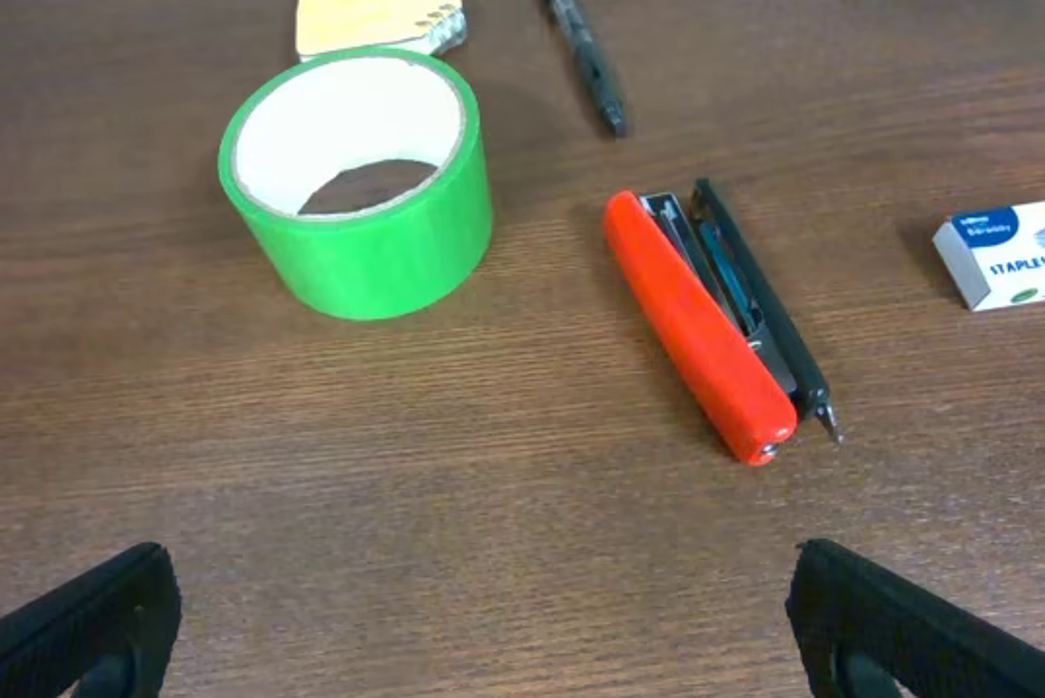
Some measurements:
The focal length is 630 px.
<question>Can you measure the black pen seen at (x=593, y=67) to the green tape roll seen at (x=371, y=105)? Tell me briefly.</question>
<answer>Somewhere around 0.103m.</answer>
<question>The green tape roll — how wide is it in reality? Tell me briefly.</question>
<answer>Around 0.080m, I'd say.</answer>
